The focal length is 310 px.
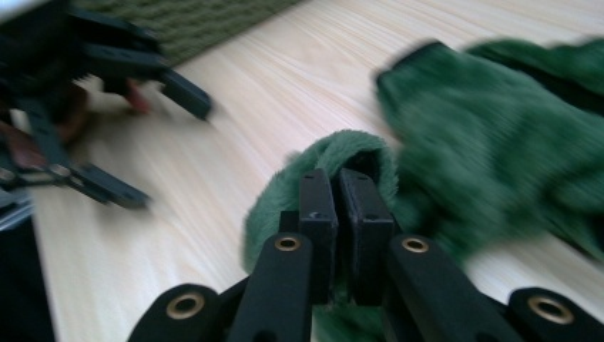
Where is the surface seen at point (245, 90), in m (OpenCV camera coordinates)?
(-0.047, -0.068, 0.261)

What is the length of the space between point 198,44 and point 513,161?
0.28 meters

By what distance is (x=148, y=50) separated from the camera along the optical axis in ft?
0.73

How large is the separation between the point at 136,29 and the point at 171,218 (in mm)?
136

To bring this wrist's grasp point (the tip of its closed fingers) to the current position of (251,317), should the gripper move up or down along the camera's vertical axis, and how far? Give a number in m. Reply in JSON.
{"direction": "down", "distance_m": 0.016}

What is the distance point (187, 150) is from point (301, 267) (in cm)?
19.2

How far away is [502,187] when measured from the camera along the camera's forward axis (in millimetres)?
134

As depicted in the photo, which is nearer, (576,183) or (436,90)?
(576,183)

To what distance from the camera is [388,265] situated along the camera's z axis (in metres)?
0.07

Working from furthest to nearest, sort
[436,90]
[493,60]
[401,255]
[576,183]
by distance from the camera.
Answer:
[493,60] → [436,90] → [576,183] → [401,255]

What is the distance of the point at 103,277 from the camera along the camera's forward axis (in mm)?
180

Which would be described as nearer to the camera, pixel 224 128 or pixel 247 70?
pixel 224 128

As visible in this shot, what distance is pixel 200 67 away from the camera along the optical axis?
292 millimetres

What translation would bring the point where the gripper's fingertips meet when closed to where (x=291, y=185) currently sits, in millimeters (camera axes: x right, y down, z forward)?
(-13, -1, 10)

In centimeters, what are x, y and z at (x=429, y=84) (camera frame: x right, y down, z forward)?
(7.5, -5.0, 18.0)

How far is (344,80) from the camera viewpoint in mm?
249

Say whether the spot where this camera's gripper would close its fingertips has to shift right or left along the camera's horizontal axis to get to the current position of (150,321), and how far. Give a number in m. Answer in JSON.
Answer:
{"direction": "left", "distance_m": 0.034}

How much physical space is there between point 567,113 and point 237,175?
17.8cm

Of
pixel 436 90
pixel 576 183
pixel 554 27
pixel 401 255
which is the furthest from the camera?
pixel 554 27

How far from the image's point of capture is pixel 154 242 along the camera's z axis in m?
0.19

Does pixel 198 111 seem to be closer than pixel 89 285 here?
No

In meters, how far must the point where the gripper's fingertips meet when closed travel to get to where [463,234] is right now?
0.07

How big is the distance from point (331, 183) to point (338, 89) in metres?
0.15

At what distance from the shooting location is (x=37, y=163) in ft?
0.55

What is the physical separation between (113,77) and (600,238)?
300 millimetres

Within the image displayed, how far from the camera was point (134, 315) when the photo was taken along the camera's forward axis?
0.16 m

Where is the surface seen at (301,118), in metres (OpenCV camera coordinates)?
(0.000, -0.038, 0.230)
